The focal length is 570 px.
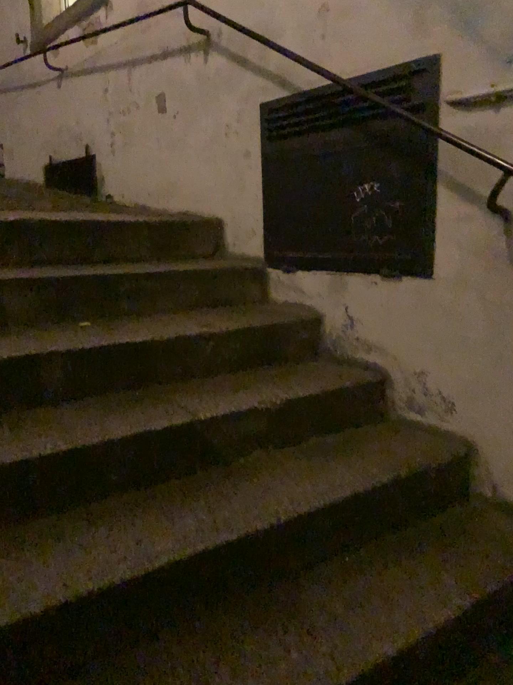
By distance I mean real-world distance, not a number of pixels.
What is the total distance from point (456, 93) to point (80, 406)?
4.41 ft

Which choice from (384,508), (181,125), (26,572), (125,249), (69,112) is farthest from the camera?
(69,112)

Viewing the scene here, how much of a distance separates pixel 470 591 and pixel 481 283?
79 cm

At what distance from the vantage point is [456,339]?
1.66 meters

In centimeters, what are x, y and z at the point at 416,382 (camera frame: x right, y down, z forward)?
(51, 15, 180)

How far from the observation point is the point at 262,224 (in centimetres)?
225

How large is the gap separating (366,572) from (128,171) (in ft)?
7.90

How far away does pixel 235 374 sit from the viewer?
1879mm

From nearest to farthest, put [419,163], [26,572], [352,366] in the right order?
[26,572], [419,163], [352,366]

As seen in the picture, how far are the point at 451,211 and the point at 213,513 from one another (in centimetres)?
105

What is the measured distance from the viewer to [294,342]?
2.07 metres

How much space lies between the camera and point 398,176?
173 cm

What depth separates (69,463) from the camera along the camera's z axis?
1336mm

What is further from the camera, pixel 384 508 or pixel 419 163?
pixel 419 163

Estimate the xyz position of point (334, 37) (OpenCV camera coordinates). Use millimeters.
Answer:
(257, -970, 1853)

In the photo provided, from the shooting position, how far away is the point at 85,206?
267 centimetres

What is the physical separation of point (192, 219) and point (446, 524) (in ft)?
4.97

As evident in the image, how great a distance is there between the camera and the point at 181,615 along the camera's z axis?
120 centimetres

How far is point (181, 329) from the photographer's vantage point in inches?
72.3

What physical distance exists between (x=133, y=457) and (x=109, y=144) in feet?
7.43

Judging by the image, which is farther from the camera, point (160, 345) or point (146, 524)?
point (160, 345)

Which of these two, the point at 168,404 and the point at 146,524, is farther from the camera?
the point at 168,404

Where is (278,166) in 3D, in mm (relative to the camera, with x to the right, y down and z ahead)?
(85, -635, 2133)
